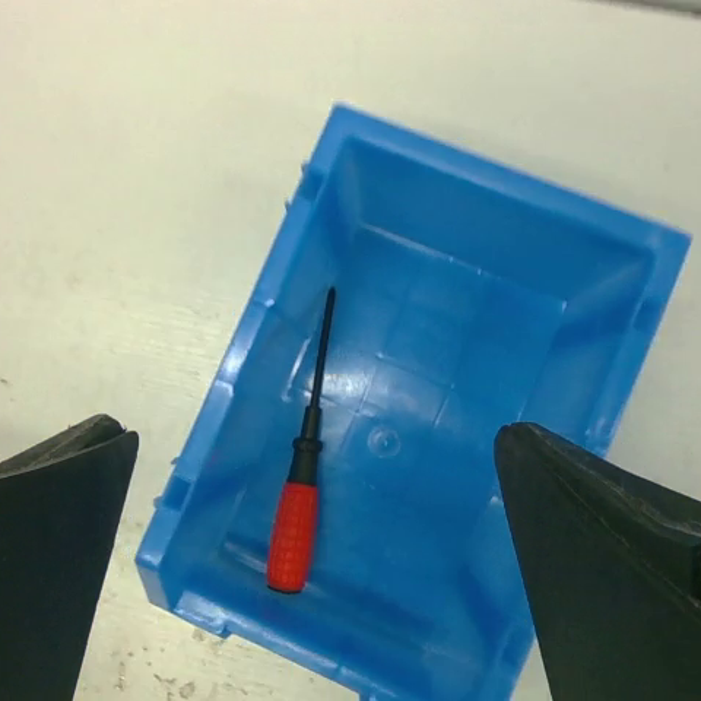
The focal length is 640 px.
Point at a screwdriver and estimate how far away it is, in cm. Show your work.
Location: (291, 546)
Endpoints: (284, 591), (335, 289)
Size in the image = sqrt((335 - 284)^2 + (591 - 289)^2) = 306 px
True size: about 16.6 cm
Depth = focal length * true size / size in the image = 640 * 16.6 / 306 = 34.7 cm
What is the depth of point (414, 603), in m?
0.345
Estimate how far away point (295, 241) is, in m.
0.263
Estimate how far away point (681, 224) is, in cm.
35.4
